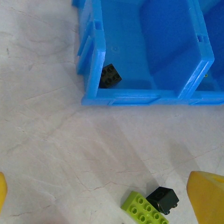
forward distance from the jaw tips along the gripper's pointing direction to the loose lime brick at x=144, y=211: 3.9 inches
the loose lime brick at x=144, y=211 left-right relation to gripper: right
gripper centering move for the loose black brick at x=163, y=200: 3.7 inches right / 5.9 inches down
required vertical gripper shift to the loose lime brick at x=144, y=211, wrist frame: 6.4 inches down
forward gripper travel left to the loose black brick at x=163, y=200: 4.2 inches
